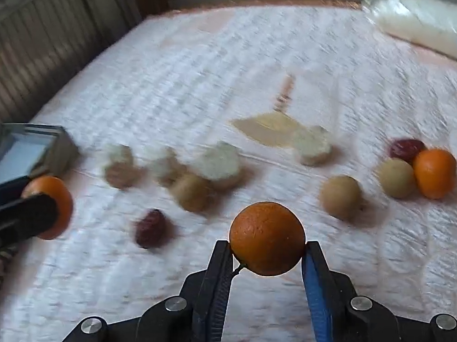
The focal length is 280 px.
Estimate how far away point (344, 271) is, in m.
0.148
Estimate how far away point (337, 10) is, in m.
0.390
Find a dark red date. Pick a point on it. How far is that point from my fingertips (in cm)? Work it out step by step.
Where the fingertips would meet: at (263, 256), depth ≈ 12.9 cm
Dark red date: at (151, 228), depth ≈ 17.3 cm
Forward = object depth - fingertip depth = 17.3 - 12.9 = 4.4 cm
Right of the fingertips ≈ -7.3 cm
Down from the fingertips ≈ -0.4 cm
Total distance = sqrt(forward^2 + right^2 + down^2) = sqrt(4.4^2 + (-7.3)^2 + (-0.4)^2) = 8.5 cm
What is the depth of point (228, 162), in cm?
19.4
